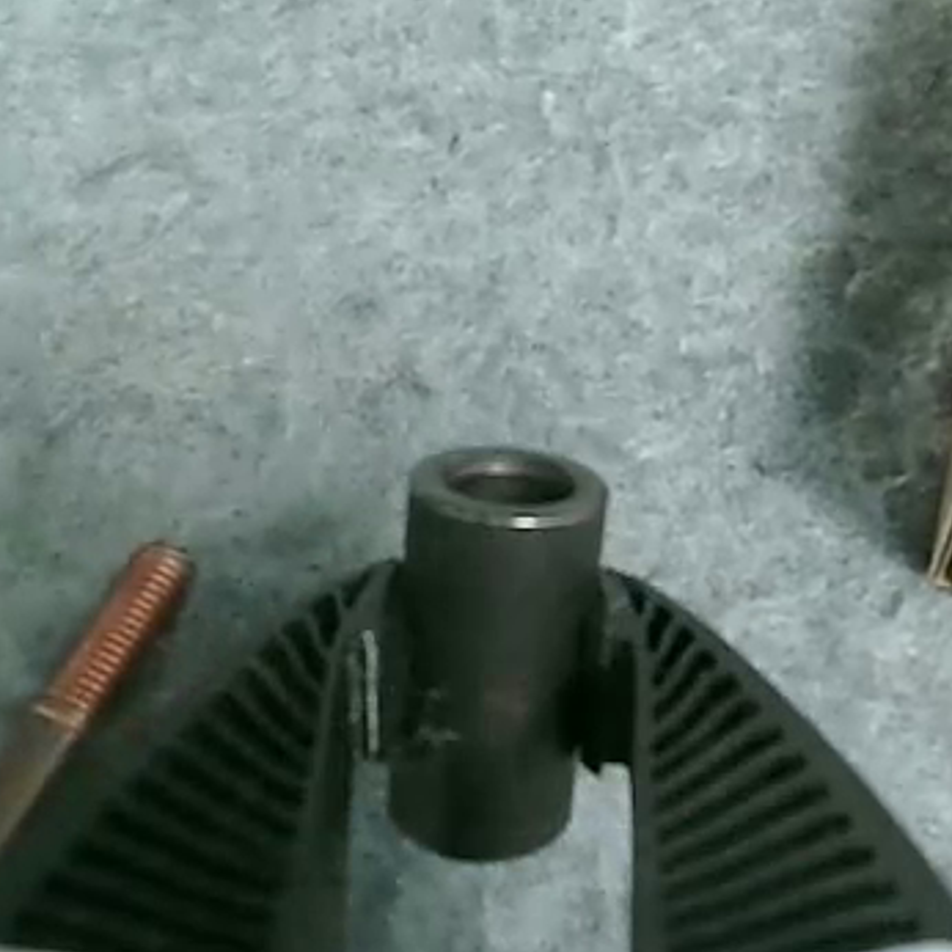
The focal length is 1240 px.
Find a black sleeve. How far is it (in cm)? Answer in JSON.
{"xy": [504, 738], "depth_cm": 12.2}
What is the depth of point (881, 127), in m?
0.216
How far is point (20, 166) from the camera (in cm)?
23.1
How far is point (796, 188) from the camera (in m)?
0.210
